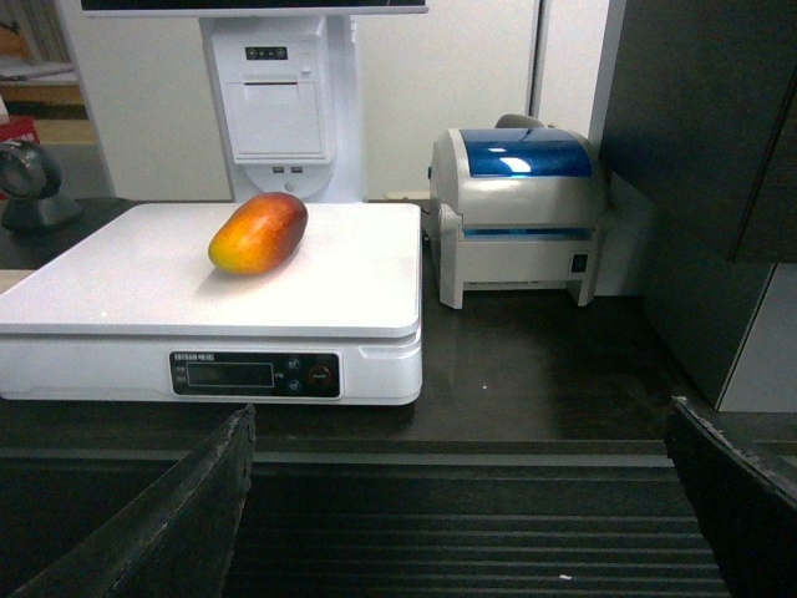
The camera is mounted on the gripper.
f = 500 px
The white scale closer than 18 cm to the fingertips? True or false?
false
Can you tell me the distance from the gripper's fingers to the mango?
approx. 35.4 cm
